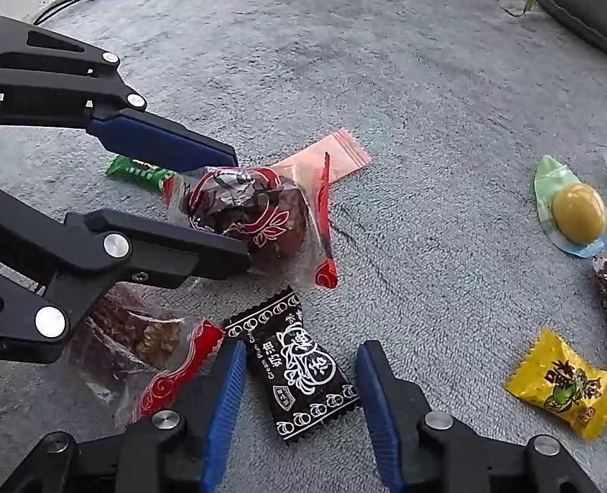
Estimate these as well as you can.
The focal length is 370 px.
Calculate the distance from point (x=102, y=63) to point (x=309, y=278). (Unit: millimetres)

approximately 118 millimetres

Is it point (x=580, y=119) or point (x=102, y=63) that's closer to the camera?

point (x=102, y=63)

Of point (x=490, y=138) and point (x=386, y=443), which lies nearer to the camera?

point (x=386, y=443)

Verify: point (x=546, y=14) has smaller depth from the camera than point (x=300, y=394). (Y/N)

N

Give me the range from the camera to point (x=309, y=278). (Unit: millimetres)

approximately 140 millimetres

